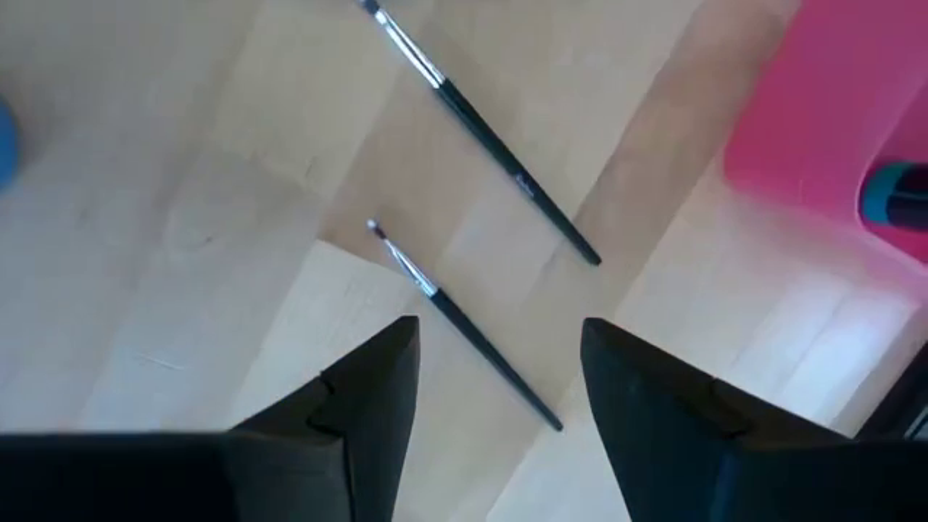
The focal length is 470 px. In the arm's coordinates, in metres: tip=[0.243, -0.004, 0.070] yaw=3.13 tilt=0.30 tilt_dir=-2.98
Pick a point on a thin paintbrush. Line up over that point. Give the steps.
Thin paintbrush: at (429, 289)
Going straight down, the gripper lands at: (425, 239)
Offset right in the picture ≈ 0.000 m
Offset up in the picture ≈ -0.021 m
Picture right, in the arm's axes = (cos(yaw), sin(yaw)) = (cos(3.13), sin(3.13)) = (-1.000, 0.012)
Picture up, in the arm's axes = (-sin(yaw), cos(yaw)) = (-0.012, -1.000)
Move = offset right · picture right + offset up · picture up = 0.000 · (-1.000, 0.012) + (-0.021) · (-0.012, -1.000) = (0.000, 0.021) m
Target = tip + move = (0.243, -0.004) + (0.000, 0.021) = (0.243, 0.017) m
Length of the move = √(0.000² + 0.021²) = 0.021 m
Lined up before moving (within 0.02 m)? 0.021 ≥ 0.02, so no
